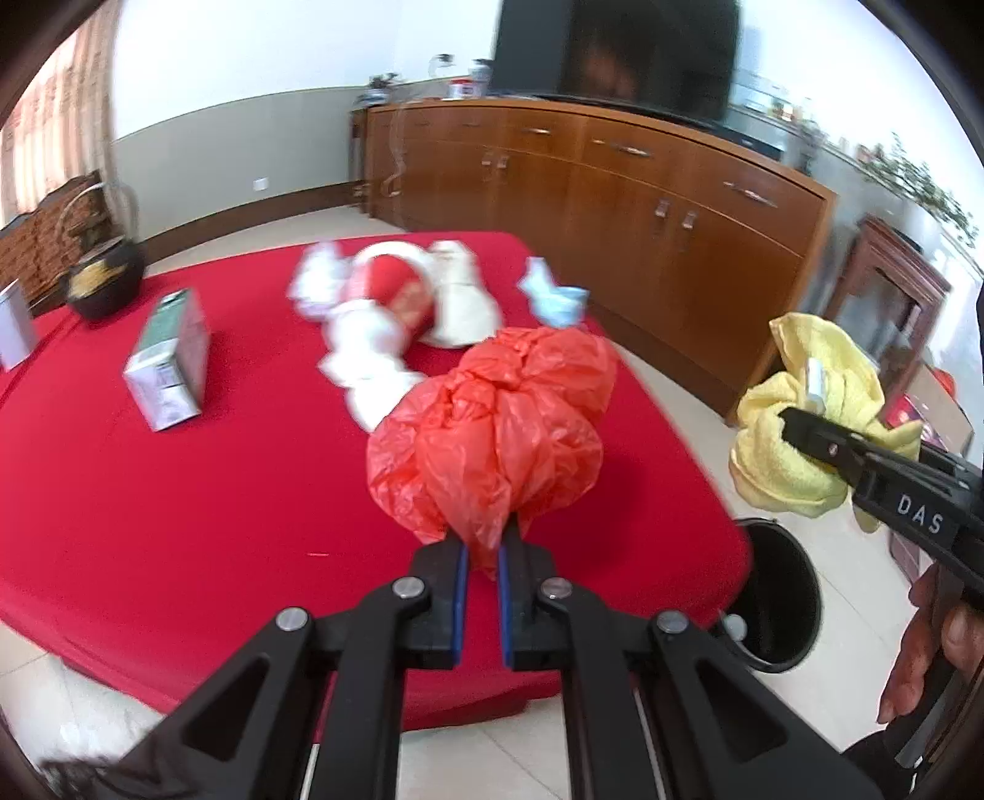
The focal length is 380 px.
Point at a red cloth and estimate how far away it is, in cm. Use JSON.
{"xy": [223, 523], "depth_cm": 15.7}
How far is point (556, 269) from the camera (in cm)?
126.9
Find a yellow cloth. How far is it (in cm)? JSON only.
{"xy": [773, 476], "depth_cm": 13.0}
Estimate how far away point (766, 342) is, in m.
0.791
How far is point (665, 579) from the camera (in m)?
0.160
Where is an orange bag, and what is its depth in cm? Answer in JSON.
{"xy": [486, 440], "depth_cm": 10.2}
